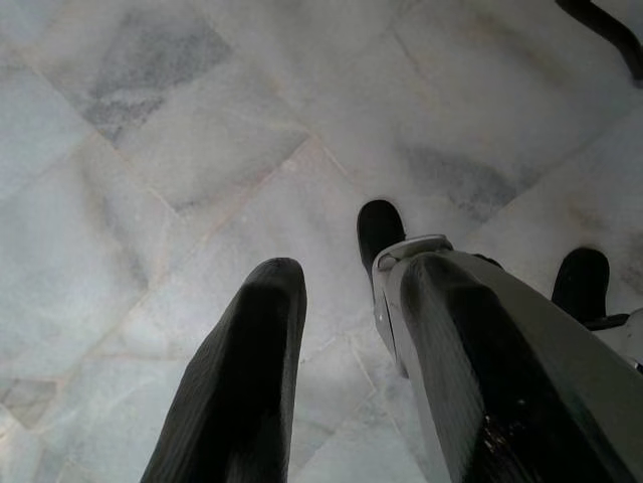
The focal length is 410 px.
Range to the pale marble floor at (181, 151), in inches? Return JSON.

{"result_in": 25.6}

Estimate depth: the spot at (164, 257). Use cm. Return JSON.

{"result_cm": 66.5}

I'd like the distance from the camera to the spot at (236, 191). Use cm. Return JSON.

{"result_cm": 64.8}

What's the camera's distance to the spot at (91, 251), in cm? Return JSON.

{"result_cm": 67.4}

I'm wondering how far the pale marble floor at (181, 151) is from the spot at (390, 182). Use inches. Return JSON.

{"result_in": 13.3}

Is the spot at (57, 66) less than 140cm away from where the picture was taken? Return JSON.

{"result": true}

